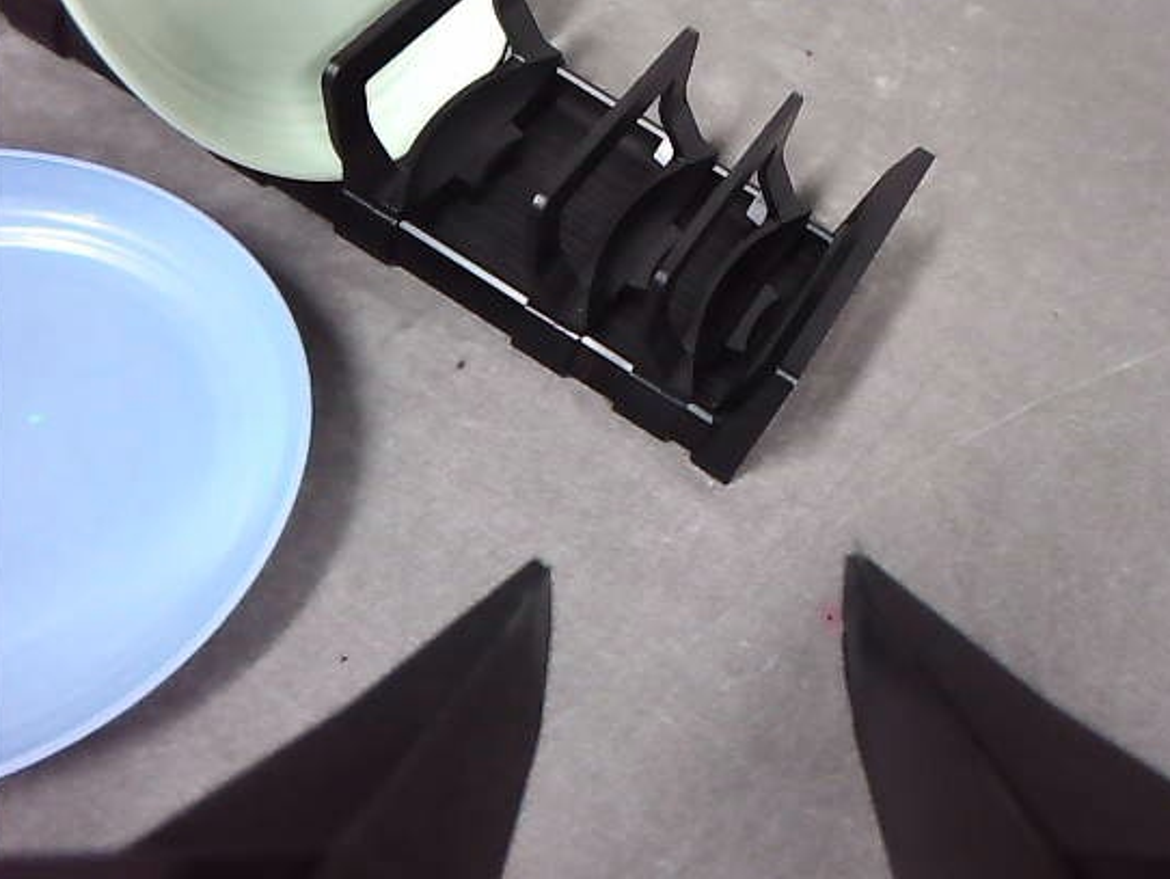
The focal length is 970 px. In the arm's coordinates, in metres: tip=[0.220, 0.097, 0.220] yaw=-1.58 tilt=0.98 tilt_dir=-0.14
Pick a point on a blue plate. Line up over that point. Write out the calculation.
Blue plate: pixel (117, 471)
Going straight down, the gripper lands at: (560, 833)
Error right in the picture: about -0.143 m
Error up in the picture: about 0.092 m
Picture right, in the arm's axes = (cos(yaw), sin(yaw)) = (cos(-1.58), sin(-1.58)) = (-0.009, -1.000)
Picture up, in the arm's axes = (-sin(yaw), cos(yaw)) = (1.000, -0.009)
Move = error right * picture right + error up * picture up = -0.143 * (-0.009, -1.000) + 0.092 * (1.000, -0.009) = (0.093, 0.142) m
Goal = tip + move = (0.220, 0.097) + (0.093, 0.142) = (0.313, 0.239) m
Length of the move = sqrt(0.093^2 + 0.142^2) = 0.170 m
Lined up before the move (within 0.02 m)? 0.170 >= 0.02, so no
